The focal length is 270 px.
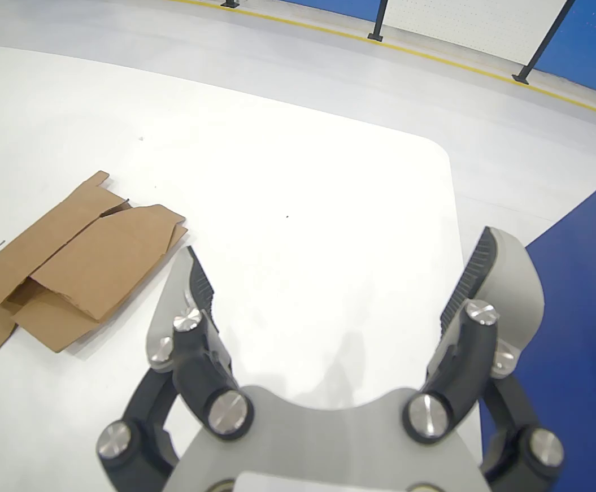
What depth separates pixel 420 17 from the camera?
6.859 ft

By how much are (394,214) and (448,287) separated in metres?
0.117

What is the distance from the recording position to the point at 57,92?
0.447 metres

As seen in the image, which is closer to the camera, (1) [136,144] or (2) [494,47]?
(1) [136,144]

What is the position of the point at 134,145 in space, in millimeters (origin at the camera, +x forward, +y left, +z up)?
(392, 237, 147)

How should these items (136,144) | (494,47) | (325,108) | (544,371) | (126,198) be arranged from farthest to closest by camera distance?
1. (494,47)
2. (325,108)
3. (136,144)
4. (126,198)
5. (544,371)

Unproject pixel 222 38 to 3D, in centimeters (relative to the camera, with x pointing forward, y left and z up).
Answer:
(211.2, 62.3, 170.9)

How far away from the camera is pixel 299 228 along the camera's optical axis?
338 mm

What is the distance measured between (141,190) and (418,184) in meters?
0.393

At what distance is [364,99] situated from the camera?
70.45 inches

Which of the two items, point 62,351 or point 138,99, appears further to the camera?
point 138,99

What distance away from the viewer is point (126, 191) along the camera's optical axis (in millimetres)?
346

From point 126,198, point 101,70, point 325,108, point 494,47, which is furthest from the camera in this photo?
point 494,47

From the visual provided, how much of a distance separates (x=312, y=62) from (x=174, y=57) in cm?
102.2

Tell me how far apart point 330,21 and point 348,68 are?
3.179 ft

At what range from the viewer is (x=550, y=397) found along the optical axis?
217mm

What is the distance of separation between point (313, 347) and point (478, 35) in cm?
306.2

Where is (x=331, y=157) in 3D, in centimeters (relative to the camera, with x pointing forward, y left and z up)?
(41.9, -5.6, 14.3)

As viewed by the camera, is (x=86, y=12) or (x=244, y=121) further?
(x=86, y=12)

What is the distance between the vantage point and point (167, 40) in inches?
79.64

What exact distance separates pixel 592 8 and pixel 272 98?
8.556 ft

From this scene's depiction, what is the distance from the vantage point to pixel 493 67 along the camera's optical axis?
2238mm

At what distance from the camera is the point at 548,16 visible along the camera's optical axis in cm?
175.1
